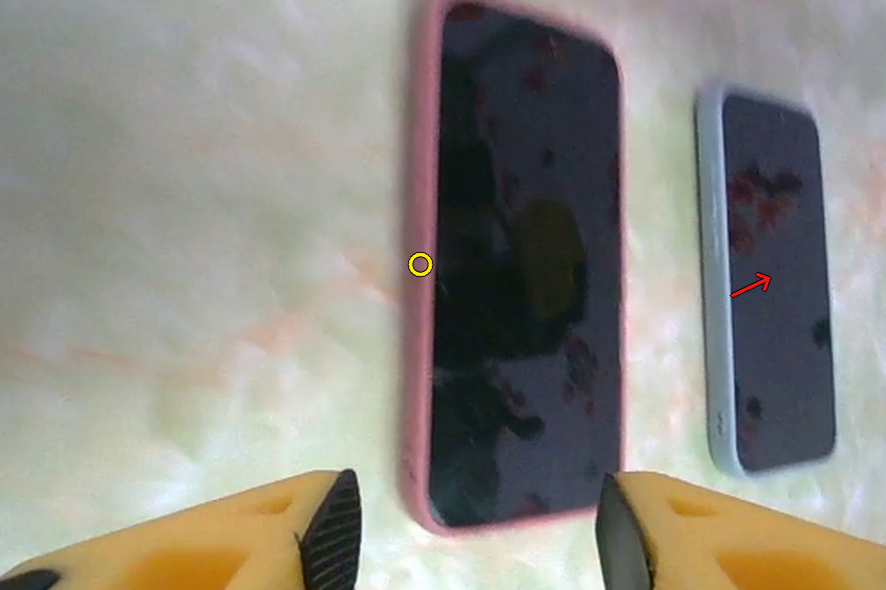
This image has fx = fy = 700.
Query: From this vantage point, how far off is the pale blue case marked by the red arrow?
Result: 26.7 cm
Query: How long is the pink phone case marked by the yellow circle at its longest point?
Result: 14.9 cm
